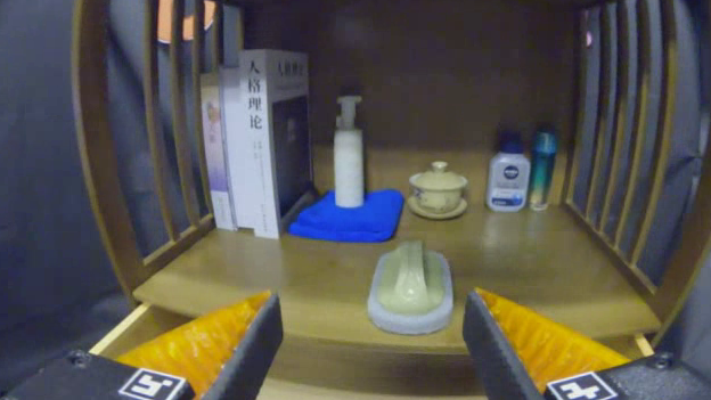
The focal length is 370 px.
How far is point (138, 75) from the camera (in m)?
0.979
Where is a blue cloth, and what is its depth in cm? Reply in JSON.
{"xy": [365, 225], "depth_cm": 47.3}
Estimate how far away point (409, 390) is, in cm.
30.4
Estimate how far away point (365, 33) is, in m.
0.528
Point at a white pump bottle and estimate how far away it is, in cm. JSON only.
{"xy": [350, 136], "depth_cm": 53.7}
